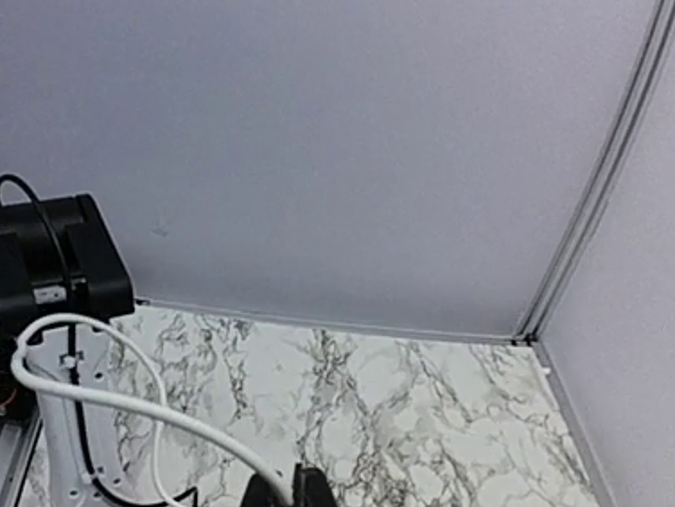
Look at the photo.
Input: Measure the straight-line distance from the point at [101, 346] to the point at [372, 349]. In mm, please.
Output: 567
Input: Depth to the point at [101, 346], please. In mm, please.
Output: 382
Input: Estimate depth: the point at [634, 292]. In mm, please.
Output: 804
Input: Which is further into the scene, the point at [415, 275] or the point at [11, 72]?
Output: point at [415, 275]
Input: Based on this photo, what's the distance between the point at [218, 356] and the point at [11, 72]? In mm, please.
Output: 473
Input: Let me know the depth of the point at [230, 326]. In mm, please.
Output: 873
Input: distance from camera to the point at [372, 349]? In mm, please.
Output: 905
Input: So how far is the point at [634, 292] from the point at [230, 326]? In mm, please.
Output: 573
